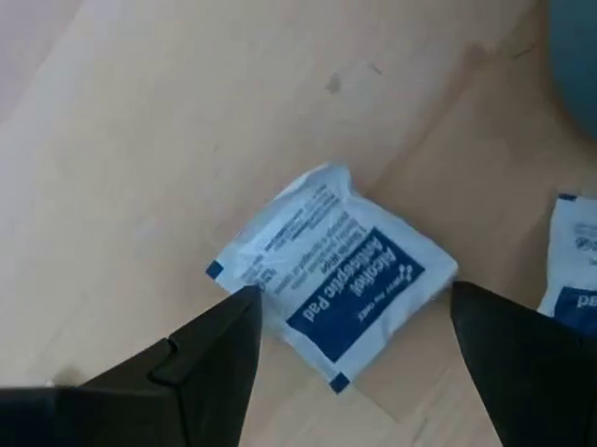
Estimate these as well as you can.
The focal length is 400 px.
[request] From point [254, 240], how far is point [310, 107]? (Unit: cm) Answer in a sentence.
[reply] The 3D distance between point [254, 240] and point [310, 107] comes to 3.7 cm.
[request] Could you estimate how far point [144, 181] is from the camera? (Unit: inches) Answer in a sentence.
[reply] The distance from the camera to point [144, 181] is 4.3 in.
